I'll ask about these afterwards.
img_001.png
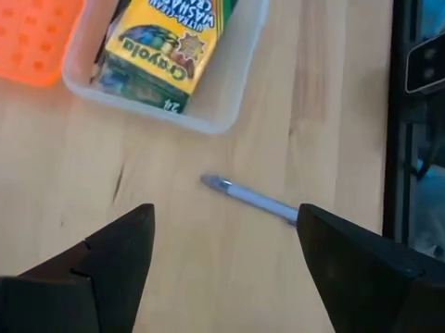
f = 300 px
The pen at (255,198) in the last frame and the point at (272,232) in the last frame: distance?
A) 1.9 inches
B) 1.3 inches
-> B
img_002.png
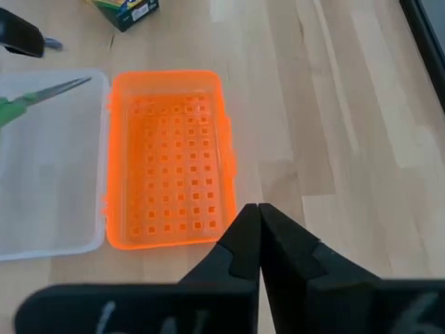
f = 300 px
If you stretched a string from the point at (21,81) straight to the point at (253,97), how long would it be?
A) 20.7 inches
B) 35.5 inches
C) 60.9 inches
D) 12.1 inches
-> D
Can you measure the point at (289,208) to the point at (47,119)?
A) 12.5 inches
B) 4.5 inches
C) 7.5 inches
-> A
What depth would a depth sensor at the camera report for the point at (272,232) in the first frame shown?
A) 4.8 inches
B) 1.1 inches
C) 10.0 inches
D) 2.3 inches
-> C
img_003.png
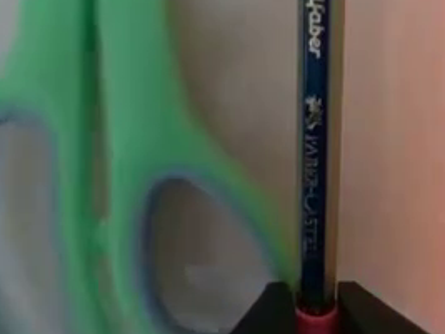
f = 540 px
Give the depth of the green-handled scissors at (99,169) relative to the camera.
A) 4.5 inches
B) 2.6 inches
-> A
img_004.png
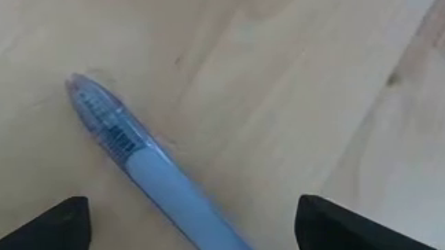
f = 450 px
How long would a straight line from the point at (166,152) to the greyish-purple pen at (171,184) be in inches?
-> 0.4 inches
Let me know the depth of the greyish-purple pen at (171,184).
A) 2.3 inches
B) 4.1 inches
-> B
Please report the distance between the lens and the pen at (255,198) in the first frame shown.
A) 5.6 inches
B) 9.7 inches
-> B
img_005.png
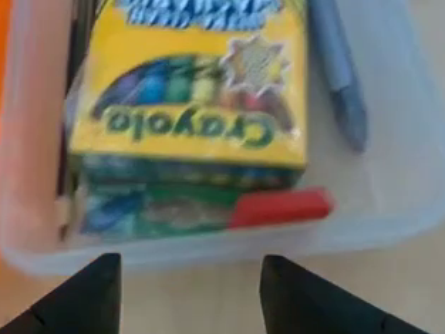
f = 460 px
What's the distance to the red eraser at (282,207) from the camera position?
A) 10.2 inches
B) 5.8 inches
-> B
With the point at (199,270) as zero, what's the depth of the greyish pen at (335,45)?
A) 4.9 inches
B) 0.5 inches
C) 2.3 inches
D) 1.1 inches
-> D
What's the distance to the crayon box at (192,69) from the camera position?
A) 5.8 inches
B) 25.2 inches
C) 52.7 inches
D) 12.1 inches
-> A
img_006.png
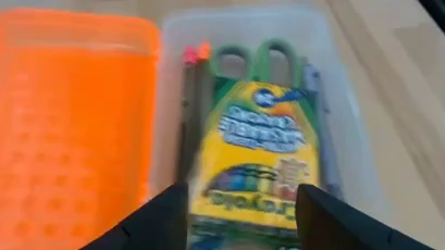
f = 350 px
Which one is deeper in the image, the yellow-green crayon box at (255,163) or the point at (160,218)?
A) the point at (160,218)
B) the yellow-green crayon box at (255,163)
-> B
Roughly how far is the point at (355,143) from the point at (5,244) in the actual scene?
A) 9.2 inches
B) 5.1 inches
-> A
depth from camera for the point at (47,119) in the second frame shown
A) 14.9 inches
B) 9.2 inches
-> A
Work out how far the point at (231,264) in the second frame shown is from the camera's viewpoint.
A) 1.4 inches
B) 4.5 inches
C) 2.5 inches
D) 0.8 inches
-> C
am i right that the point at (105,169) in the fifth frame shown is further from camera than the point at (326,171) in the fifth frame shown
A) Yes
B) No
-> B
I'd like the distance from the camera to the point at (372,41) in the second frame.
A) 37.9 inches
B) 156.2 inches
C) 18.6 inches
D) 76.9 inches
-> C
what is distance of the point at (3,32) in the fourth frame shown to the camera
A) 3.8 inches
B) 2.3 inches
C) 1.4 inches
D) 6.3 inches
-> A
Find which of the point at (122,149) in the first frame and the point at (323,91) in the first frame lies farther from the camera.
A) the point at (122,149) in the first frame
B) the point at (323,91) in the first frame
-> B
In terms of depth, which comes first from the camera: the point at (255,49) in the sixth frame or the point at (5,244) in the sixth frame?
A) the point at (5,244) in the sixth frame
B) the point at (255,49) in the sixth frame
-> A
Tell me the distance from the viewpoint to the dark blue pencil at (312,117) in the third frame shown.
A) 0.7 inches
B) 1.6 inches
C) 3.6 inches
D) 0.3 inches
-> C
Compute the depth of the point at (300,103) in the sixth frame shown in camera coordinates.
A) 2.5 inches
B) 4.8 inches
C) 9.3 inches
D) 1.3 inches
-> C
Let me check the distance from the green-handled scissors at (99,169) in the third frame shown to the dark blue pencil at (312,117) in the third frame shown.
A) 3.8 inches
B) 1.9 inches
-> B
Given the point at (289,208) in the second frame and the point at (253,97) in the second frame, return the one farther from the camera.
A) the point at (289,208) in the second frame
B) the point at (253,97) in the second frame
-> B
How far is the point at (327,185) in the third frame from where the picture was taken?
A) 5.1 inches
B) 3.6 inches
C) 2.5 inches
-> B
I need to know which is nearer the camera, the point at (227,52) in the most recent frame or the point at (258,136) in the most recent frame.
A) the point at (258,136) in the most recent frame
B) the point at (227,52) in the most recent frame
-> A
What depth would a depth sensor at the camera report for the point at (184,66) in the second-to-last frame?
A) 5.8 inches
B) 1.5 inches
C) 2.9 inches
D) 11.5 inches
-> A
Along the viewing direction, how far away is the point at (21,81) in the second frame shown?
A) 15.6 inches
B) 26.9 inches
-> A
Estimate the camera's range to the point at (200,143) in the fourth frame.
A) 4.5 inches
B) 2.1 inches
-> A
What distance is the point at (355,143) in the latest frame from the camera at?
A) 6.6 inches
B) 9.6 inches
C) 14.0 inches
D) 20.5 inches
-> B
